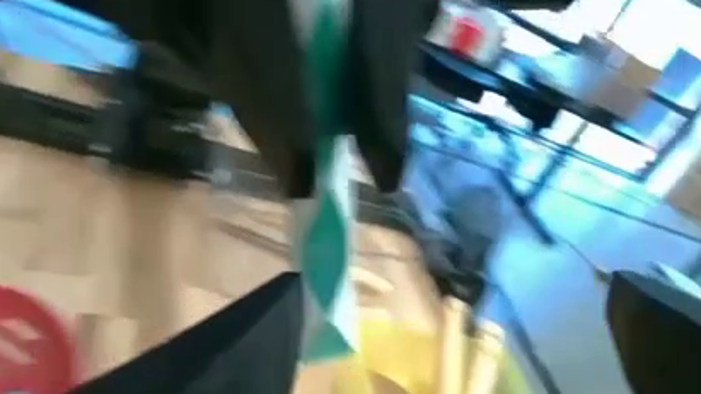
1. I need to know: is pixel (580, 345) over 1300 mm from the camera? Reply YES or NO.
YES
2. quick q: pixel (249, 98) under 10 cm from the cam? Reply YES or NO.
YES
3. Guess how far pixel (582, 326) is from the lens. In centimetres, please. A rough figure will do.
Approx. 269 cm
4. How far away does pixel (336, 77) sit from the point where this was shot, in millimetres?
Approx. 92 mm
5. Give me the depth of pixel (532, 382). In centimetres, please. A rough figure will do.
Approx. 216 cm
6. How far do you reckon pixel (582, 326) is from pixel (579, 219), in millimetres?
Approx. 1341 mm
